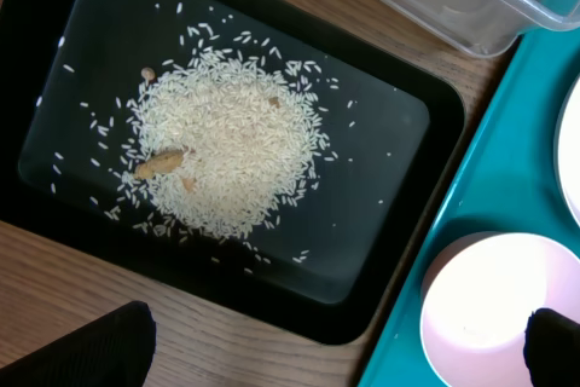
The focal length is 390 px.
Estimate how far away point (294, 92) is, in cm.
26.9
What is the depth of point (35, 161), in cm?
26.4
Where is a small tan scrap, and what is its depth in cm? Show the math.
Location: (167, 160)
Edges: (135, 172), (182, 157)
Apparent span = √((182 - 135)² + (172 - 157)²) = 49 px
Real span ≈ 3.5 cm
Depth = focal length · real span / apparent span = 390 · 3.5 / 49 = 27.9 cm
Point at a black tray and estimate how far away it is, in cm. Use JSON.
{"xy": [314, 296], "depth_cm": 29.4}
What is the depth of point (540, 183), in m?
0.292
